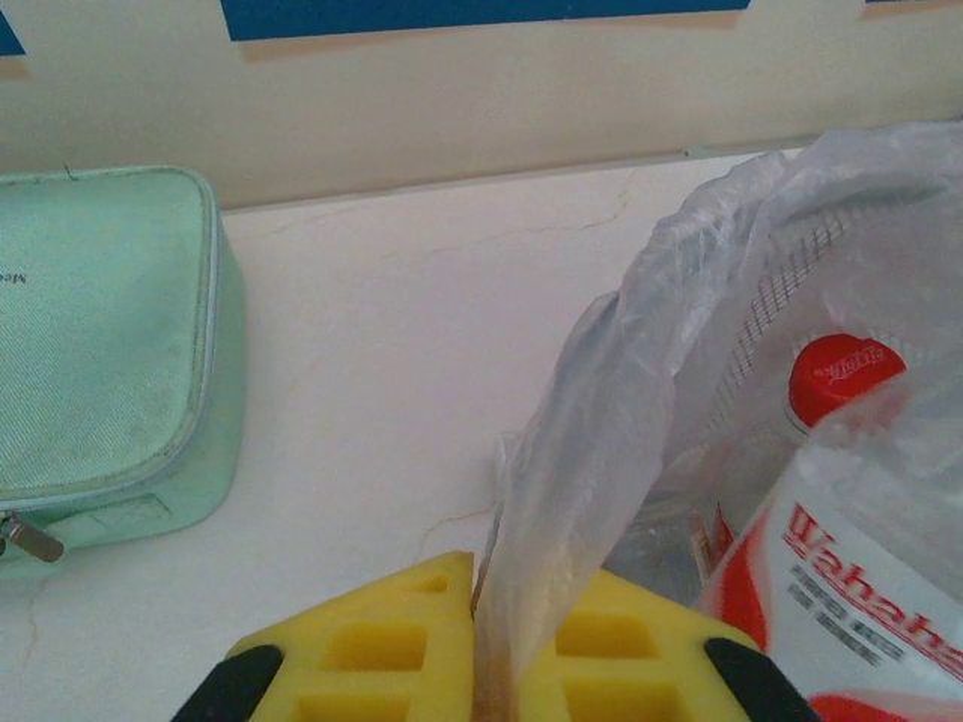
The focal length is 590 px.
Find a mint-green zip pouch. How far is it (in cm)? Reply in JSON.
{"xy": [92, 346], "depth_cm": 31.3}
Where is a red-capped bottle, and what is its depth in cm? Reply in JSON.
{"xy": [840, 375], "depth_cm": 16.9}
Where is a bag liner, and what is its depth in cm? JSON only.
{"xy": [602, 452], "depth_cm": 7.9}
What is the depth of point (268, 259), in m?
0.465
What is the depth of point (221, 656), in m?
0.319
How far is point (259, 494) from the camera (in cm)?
36.8
